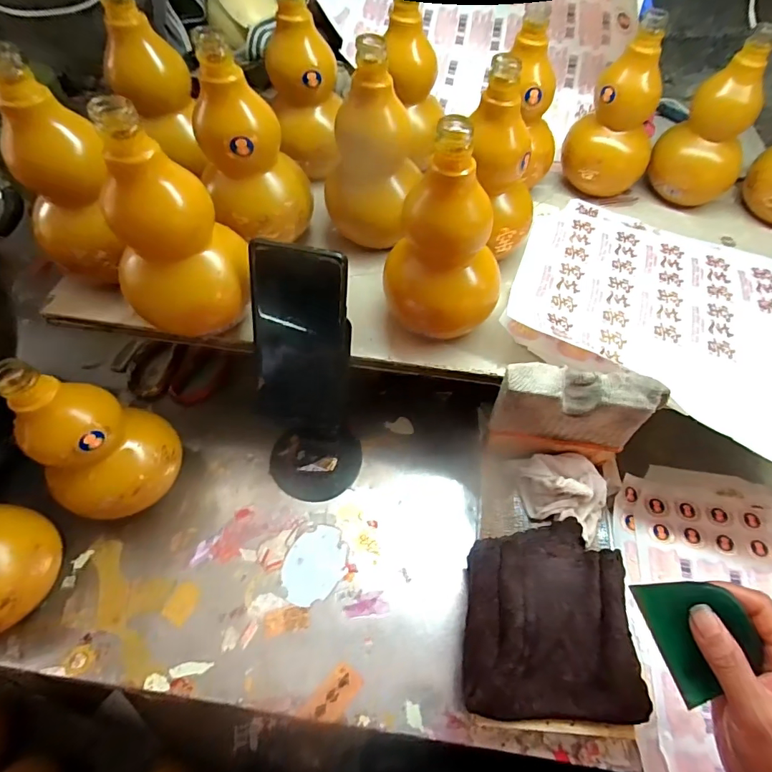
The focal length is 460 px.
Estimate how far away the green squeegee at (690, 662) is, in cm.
29.6
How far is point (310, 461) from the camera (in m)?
0.47
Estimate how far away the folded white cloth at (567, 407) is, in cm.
40.9
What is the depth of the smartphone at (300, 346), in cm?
39.7
